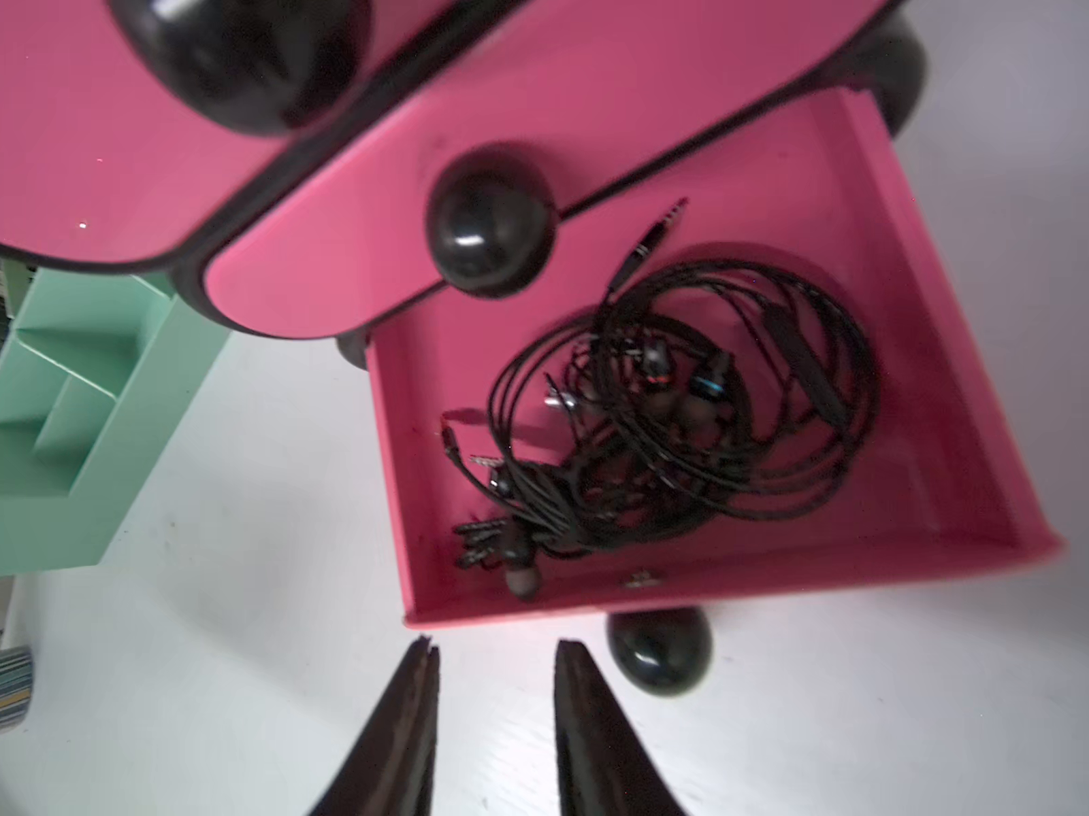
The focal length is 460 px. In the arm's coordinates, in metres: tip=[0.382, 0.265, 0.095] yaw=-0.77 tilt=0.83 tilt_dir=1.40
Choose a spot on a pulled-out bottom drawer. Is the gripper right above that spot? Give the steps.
Pulled-out bottom drawer: pixel (821, 576)
Where the gripper would land: (566, 622)
Error right in the image: about 0.062 m
Error up in the image: about 0.015 m
Image right, in the arm's axes = (cos(yaw), sin(yaw)) = (cos(-0.77), sin(-0.77)) = (0.718, -0.696)
Image up, in the arm's axes = (-sin(yaw), cos(yaw)) = (0.696, 0.718)
Move = error right * image right + error up * image up = 0.062 * (0.718, -0.696) + 0.015 * (0.696, 0.718) = (0.055, -0.032) m
New position = tip + move = (0.382, 0.265) + (0.055, -0.032) = (0.437, 0.233) m
Distance to move = sqrt(0.055^2 + (-0.032)^2) = 0.064 m
Lined up (within 0.02 m)? 0.064 >= 0.02, so no
